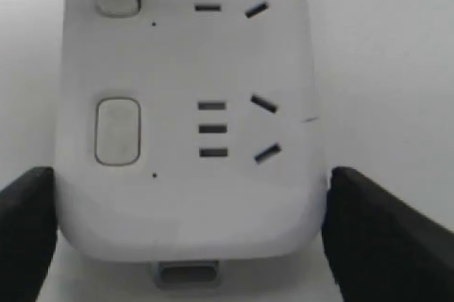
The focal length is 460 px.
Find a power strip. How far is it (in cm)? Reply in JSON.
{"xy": [188, 152], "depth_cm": 12.2}
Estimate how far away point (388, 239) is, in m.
0.091
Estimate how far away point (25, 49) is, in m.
0.158
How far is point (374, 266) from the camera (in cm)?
9.7
